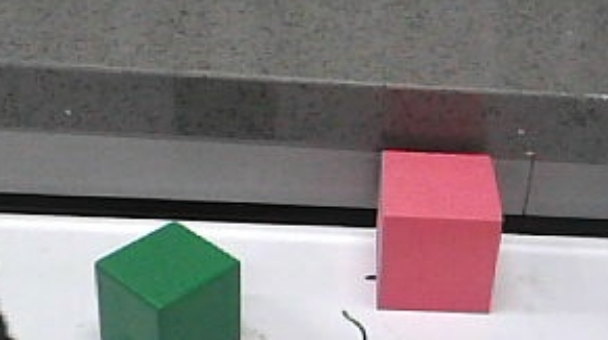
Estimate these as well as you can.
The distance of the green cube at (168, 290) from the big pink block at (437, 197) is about 14.0 cm.
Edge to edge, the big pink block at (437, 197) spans 5.9 cm.
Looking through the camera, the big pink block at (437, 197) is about 51.2 cm away.
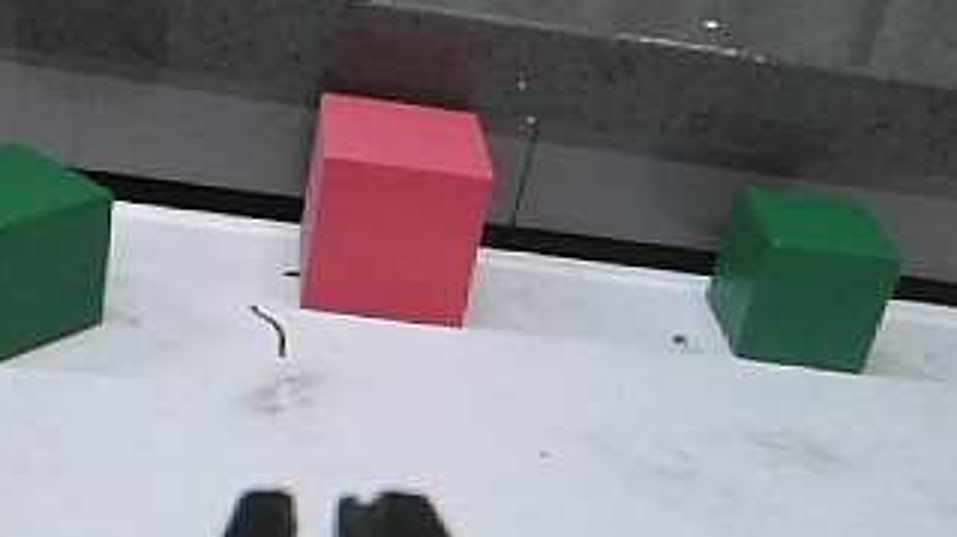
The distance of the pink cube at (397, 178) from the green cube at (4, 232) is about 13.4 cm.
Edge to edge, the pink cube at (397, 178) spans 6.0 cm.
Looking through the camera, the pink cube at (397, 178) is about 49.8 cm away.
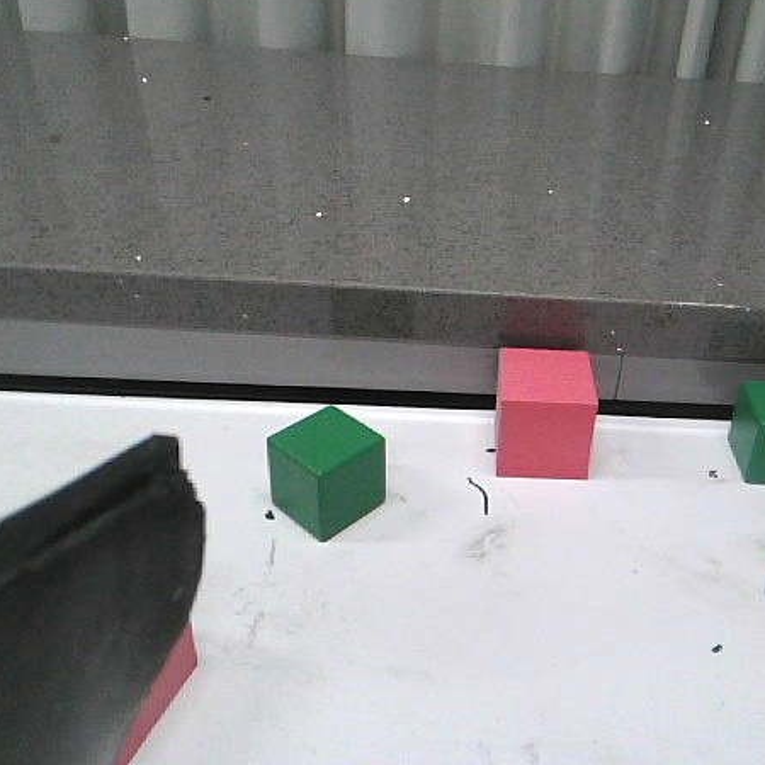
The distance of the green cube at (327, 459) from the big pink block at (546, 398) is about 13.3 cm.
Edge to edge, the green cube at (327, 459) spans 7.2 cm.
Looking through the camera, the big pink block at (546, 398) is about 50.2 cm away.
